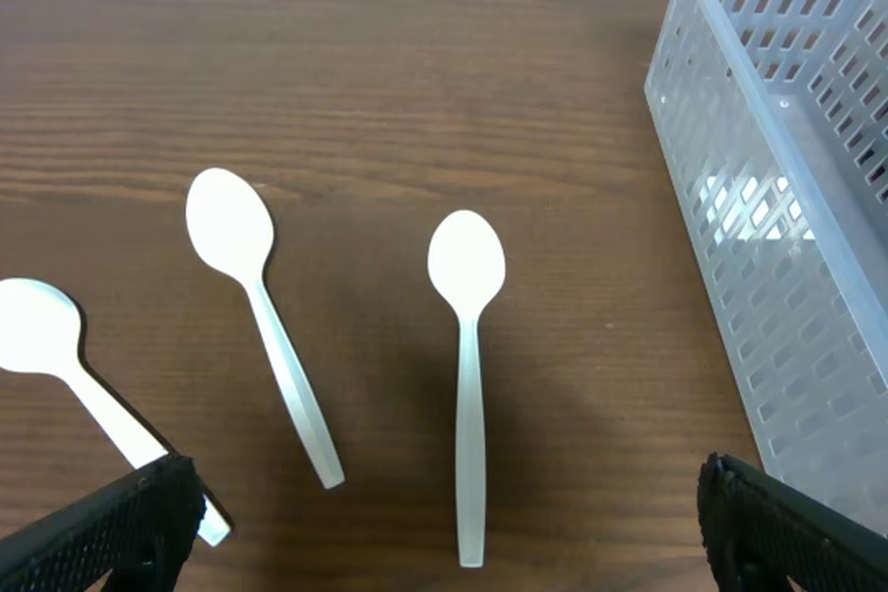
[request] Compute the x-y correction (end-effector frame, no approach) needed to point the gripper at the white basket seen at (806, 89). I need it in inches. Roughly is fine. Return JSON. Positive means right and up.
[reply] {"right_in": 9, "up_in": 2}
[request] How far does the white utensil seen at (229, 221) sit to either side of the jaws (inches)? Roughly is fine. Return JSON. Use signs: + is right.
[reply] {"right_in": -4}
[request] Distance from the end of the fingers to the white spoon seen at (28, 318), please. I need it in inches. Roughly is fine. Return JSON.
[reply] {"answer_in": 9}
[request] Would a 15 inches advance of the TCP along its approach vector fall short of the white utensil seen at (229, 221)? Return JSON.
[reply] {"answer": false}
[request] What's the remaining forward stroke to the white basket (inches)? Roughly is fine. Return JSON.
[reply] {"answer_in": 11}
